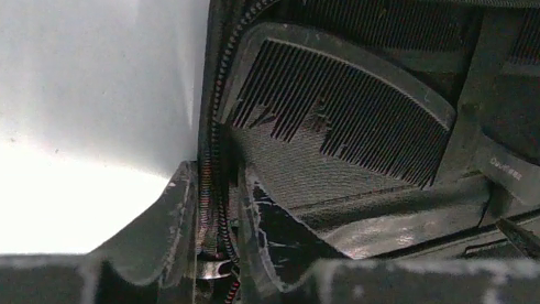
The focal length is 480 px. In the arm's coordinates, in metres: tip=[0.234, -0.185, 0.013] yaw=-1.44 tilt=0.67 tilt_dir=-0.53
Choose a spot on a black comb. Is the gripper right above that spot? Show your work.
Black comb: at (309, 84)
Going straight down, the gripper lands at: (221, 175)
Gap right in the image ≈ 0.030 m
Gap up in the image ≈ 0.026 m
Image right, in the arm's axes = (cos(yaw), sin(yaw)) = (cos(-1.44), sin(-1.44)) = (0.130, -0.991)
Image up, in the arm's axes = (-sin(yaw), cos(yaw)) = (0.991, 0.130)
Move = gap right * image right + gap up * image up = 0.030 * (0.130, -0.991) + 0.026 * (0.991, 0.130) = (0.030, -0.026) m
Goal = tip + move = (0.234, -0.185) + (0.030, -0.026) = (0.264, -0.211) m
Distance to move = sqrt(0.030^2 + (-0.026)^2) = 0.040 m
Lined up (within 0.02 m)? 0.040 >= 0.02, so no
